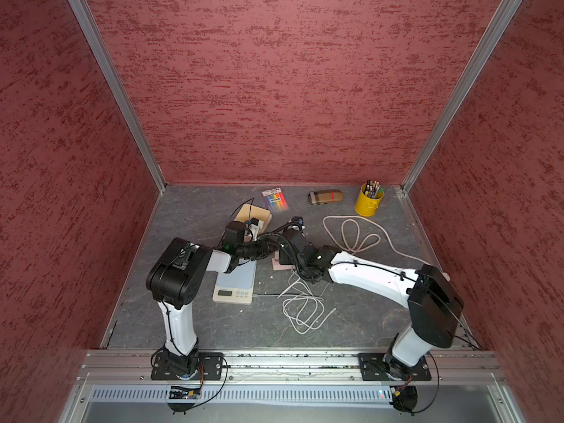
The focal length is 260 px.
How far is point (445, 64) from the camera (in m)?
0.849
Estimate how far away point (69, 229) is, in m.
0.699
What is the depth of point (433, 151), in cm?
107.4
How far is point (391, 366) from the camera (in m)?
0.660
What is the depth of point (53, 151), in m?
0.649
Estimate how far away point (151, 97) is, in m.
0.933
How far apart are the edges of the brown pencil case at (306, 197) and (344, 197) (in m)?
0.172
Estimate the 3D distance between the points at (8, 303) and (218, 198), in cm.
75.5
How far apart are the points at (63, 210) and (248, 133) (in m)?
0.662
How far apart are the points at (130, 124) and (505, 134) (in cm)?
126.2
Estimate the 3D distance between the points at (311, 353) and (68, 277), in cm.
73.3
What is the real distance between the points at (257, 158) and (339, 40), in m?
0.534
